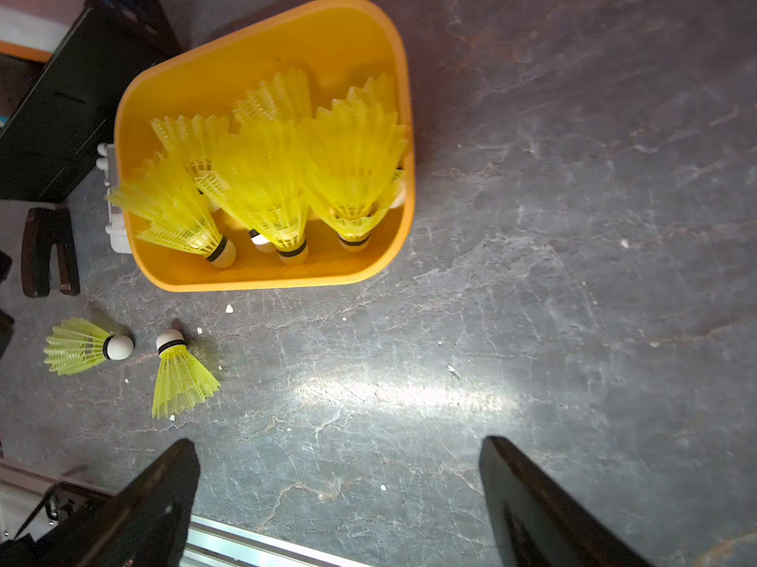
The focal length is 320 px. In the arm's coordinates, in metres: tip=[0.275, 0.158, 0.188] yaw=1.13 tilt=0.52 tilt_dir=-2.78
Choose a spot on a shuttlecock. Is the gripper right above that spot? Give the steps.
Shuttlecock: pixel (83, 345)
Where the gripper would land: (423, 320)
Gap right in the image ≈ -0.369 m
Gap up in the image ≈ -0.054 m
Image right, in the arm's axes = (cos(yaw), sin(yaw)) = (cos(1.13), sin(1.13)) = (0.427, 0.904)
Image up, in the arm's axes = (-sin(yaw), cos(yaw)) = (-0.904, 0.427)
Move = gap right × image right + gap up × image up = -0.369 × (0.427, 0.904) + (-0.054) × (-0.904, 0.427) = (-0.109, -0.357) m
New position = tip + move = (0.275, 0.158) + (-0.109, -0.357) = (0.166, -0.199) m
Length of the move = √((-0.109)² + (-0.357)²) = 0.373 m
Lined up (within 0.02 m)? 0.373 ≥ 0.02, so no
